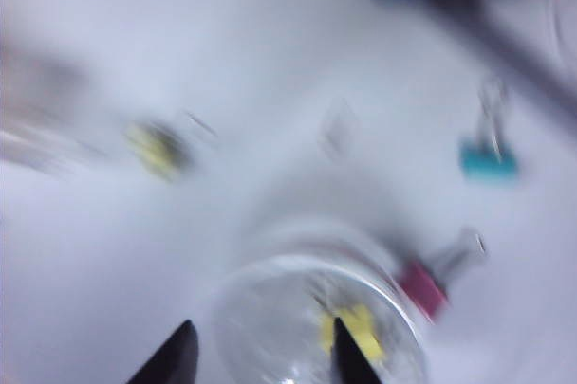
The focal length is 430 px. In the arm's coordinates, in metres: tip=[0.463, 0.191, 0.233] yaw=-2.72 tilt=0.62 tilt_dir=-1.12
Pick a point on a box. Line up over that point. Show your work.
Box: pixel (283, 311)
Going straight down, the gripper lands at: (298, 244)
Gap right in the image ≈ -0.007 m
Gap up in the image ≈ -0.036 m
Image right, in the arm's axes = (cos(yaw), sin(yaw)) = (cos(-2.72), sin(-2.72)) = (-0.912, -0.409)
Image up, in the arm's axes = (-sin(yaw), cos(yaw)) = (0.409, -0.912)
Move = gap right × image right + gap up × image up = -0.007 × (-0.912, -0.409) + (-0.036) × (0.409, -0.912) = (-0.008, 0.036) m
New position = tip + move = (0.463, 0.191) + (-0.008, 0.036) = (0.455, 0.227) m
Distance to move = √((-0.008)² + 0.036²) = 0.037 m
Lined up to begin with (within 0.02 m)? 0.037 ≥ 0.02, so no
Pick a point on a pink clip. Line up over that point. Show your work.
Pink clip: pixel (425, 286)
Going straight down, the gripper lands at: (298, 244)
Gap right in the image ≈ 0.068 m
Gap up in the image ≈ -0.020 m
Image right, in the arm's axes = (cos(yaw), sin(yaw)) = (cos(-2.72), sin(-2.72)) = (-0.912, -0.409)
Image up, in the arm's axes = (-sin(yaw), cos(yaw)) = (0.409, -0.912)
Move = gap right × image right + gap up × image up = 0.068 × (-0.912, -0.409) + (-0.020) × (0.409, -0.912) = (-0.070, -0.010) m
New position = tip + move = (0.463, 0.191) + (-0.070, -0.010) = (0.393, 0.181) m
Distance to move = √((-0.070)² + (-0.010)²) = 0.071 m
Lined up to begin with (within 0.02 m)? 0.071 ≥ 0.02, so no
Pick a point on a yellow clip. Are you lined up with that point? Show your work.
Yellow clip: pixel (159, 148)
Going straight down, the gripper lands at: (298, 244)
Gap right in the image ≈ -0.078 m
Gap up in the image ≈ 0.050 m
Image right, in the arm's axes = (cos(yaw), sin(yaw)) = (cos(-2.72), sin(-2.72)) = (-0.912, -0.409)
Image up, in the arm's axes = (-sin(yaw), cos(yaw)) = (0.409, -0.912)
Move = gap right × image right + gap up × image up = -0.078 × (-0.912, -0.409) + 0.050 × (0.409, -0.912) = (0.092, -0.014) m
New position = tip + move = (0.463, 0.191) + (0.092, -0.014) = (0.555, 0.177) m
Distance to move = √(0.092² + (-0.014)²) = 0.093 m
Lined up (within 0.02 m)? 0.093 ≥ 0.02, so no
